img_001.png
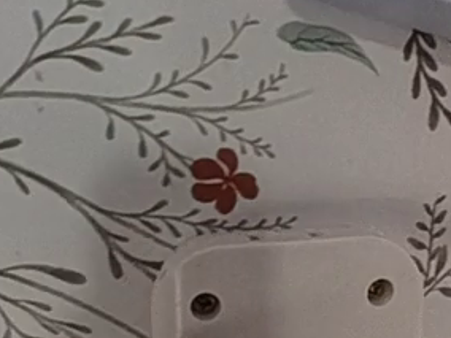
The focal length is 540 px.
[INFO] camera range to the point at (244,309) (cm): 11.0
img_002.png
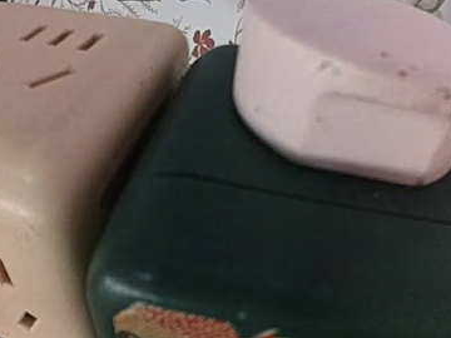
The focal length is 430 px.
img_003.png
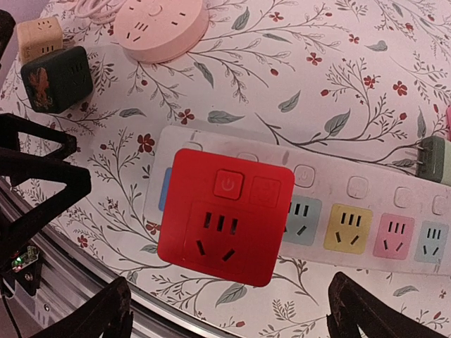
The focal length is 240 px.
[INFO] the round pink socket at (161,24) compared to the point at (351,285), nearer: point at (351,285)
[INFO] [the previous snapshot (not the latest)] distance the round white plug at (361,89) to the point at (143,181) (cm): 2.7
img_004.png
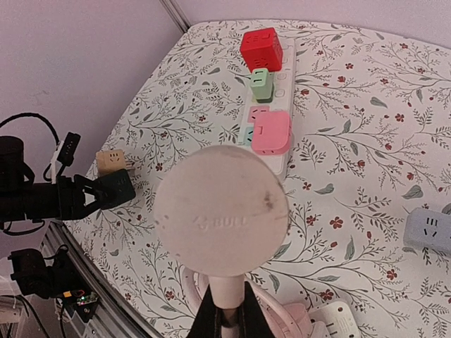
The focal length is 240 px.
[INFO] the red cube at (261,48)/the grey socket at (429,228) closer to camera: grey socket
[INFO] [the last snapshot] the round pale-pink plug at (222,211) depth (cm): 5.8
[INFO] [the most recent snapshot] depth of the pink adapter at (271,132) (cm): 33.2
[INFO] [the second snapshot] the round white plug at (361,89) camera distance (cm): 4.4
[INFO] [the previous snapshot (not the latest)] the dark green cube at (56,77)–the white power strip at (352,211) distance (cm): 27.8
